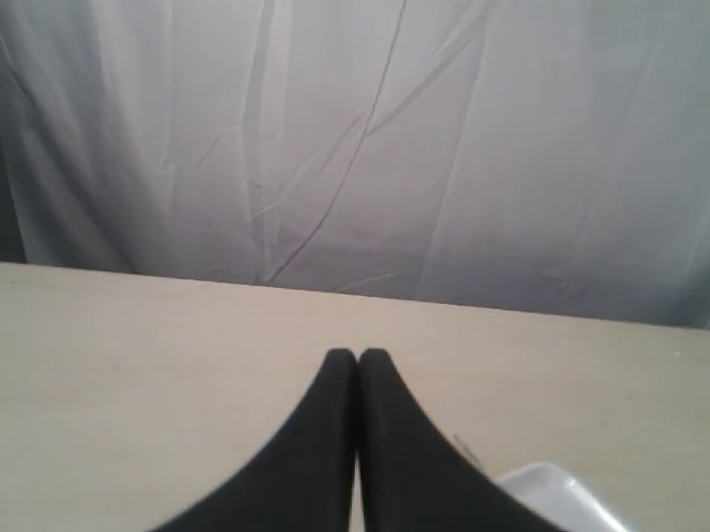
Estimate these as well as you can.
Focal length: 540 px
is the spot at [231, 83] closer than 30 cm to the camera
No.
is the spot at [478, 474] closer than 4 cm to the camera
No.
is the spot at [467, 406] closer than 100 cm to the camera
Yes.
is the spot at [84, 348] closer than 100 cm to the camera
Yes.
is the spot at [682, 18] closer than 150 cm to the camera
Yes.
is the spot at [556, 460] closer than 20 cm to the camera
No.
